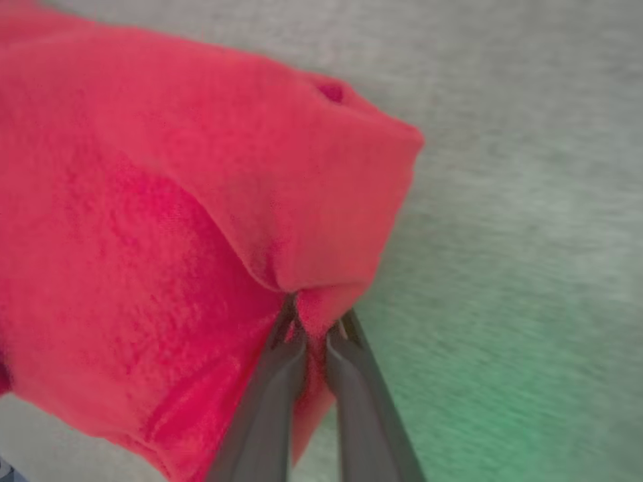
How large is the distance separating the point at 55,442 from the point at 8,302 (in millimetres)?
76

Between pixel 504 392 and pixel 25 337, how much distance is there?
0.181 m

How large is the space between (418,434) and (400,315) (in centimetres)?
3.6

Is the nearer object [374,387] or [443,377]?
[374,387]

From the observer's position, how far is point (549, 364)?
8.9 cm

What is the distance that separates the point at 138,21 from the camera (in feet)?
0.383

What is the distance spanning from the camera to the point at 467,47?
9.3 centimetres

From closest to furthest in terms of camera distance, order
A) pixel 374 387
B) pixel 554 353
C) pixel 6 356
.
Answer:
pixel 374 387 < pixel 554 353 < pixel 6 356

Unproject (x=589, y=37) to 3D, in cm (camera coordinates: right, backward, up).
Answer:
(7.1, -8.7, 5.4)

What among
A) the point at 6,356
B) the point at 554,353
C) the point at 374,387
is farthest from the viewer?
the point at 6,356

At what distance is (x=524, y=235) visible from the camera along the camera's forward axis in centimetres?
9.0

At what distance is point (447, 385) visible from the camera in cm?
9.6

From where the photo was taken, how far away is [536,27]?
0.089m

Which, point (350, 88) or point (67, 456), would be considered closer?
point (350, 88)

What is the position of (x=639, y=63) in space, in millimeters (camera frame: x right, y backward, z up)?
(82, -84, 46)

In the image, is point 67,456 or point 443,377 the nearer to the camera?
point 443,377

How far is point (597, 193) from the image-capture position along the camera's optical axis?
8.6cm

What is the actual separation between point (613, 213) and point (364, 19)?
0.087 m

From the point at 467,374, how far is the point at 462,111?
74 millimetres

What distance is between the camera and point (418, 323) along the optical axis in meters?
0.096

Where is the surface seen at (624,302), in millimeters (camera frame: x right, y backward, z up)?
(77, -85, -16)

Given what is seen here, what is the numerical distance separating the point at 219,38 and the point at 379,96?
59 mm

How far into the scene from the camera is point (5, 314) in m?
0.134
